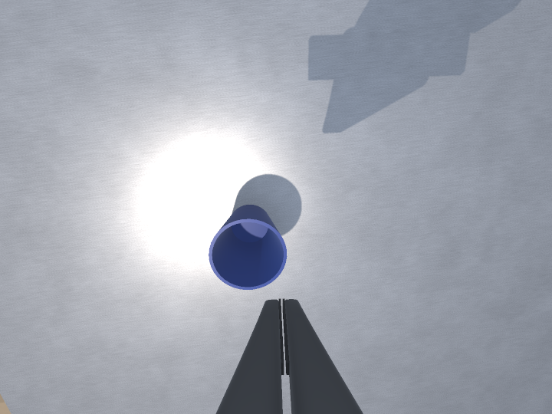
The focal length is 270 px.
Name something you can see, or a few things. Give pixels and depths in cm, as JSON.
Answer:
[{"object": "cup", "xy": [248, 250], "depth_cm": 31.1}]

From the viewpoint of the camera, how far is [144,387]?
0.381 metres

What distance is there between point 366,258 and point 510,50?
0.274 meters

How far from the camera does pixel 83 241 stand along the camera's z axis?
0.316 meters

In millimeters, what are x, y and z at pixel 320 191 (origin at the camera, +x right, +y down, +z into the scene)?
(52, -18, 320)

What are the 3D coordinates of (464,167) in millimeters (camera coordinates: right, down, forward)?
(224, -47, 324)

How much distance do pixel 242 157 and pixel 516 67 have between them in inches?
12.29

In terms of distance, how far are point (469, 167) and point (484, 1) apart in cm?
16.9

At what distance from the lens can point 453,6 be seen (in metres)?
0.275

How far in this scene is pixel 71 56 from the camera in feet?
0.865

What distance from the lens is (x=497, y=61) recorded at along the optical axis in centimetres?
29.3

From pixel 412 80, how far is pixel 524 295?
0.342 m

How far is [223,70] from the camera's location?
10.89 inches

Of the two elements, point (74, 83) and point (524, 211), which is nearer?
point (74, 83)

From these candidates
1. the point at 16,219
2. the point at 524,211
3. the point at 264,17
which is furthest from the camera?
the point at 524,211

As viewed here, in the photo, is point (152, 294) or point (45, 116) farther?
point (152, 294)

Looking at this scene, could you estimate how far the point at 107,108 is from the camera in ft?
0.914

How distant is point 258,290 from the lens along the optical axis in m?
0.351
